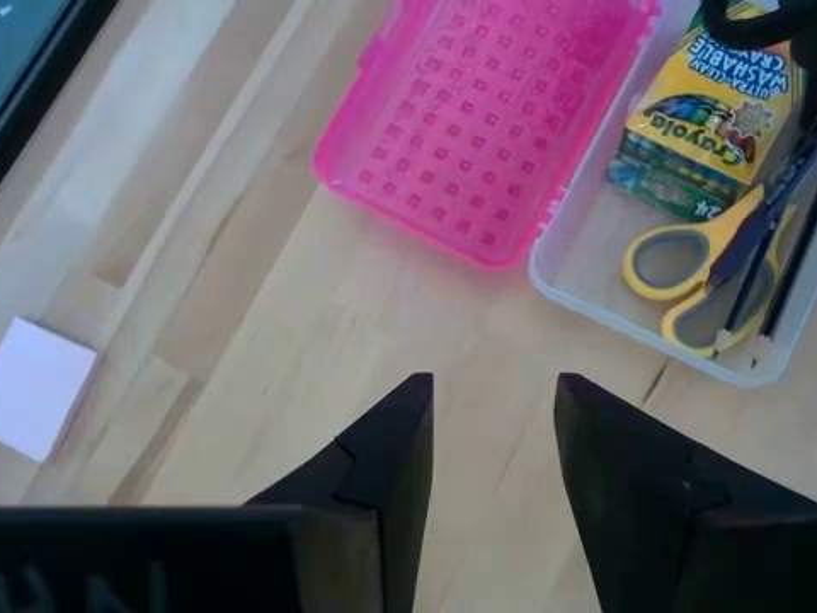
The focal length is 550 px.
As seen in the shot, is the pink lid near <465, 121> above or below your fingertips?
Above.
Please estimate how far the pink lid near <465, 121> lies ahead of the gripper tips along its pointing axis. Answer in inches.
Around 10.6 inches.
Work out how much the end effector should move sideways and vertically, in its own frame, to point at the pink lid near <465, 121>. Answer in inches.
Right by 0.1 inches, then up by 2.0 inches.
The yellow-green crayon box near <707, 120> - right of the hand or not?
Yes.
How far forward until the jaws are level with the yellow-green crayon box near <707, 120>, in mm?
Around 214 millimetres.
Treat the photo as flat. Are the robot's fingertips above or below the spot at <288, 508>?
Above.
